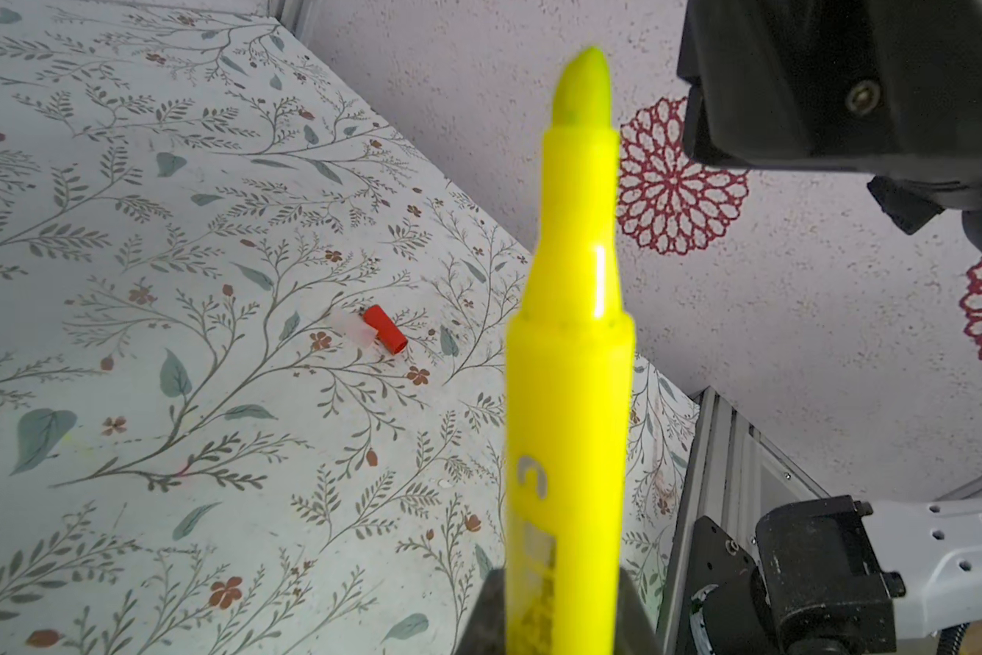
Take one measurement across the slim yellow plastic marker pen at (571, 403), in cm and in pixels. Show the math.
True size ≈ 1.4 cm
Edge pixels: (506, 403), (629, 403)
Size in pixels = 629 - 506 = 123 px
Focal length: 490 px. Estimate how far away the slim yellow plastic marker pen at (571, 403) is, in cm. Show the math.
Distance from the camera = focal length * true size / size in pixels = 490 * 1.4 / 123 = 5.6 cm
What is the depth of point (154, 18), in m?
0.49
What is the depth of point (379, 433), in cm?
34.6
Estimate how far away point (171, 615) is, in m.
0.23
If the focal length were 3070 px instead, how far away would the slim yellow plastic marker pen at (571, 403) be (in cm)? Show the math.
Distance from the camera = focal length * true size / size in pixels = 3070 * 1.4 / 123 = 34.9 cm
